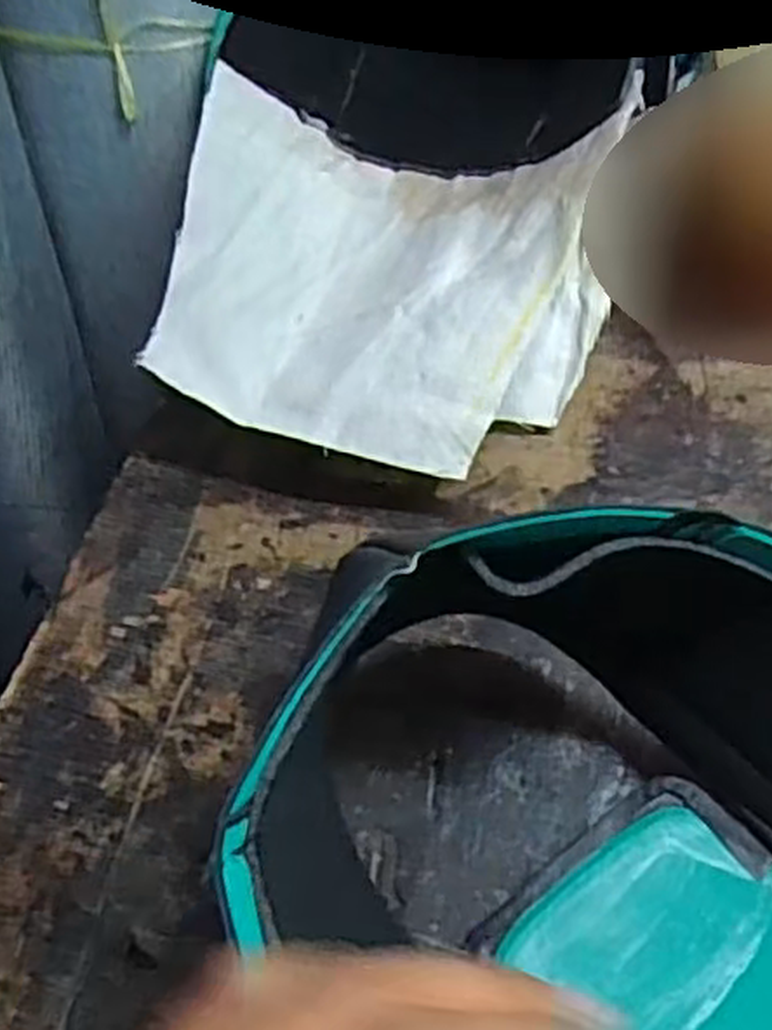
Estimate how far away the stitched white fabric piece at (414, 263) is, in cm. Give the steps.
Edges: (160, 304), (611, 304)
Physical span ~ 18.1 cm
Apparent span = 611 - 160 = 451 px
Focal length ~ 1010 px
Distance = focal length * physical span / apparent span = 1010 * 18.1 / 451 = 40.5 cm
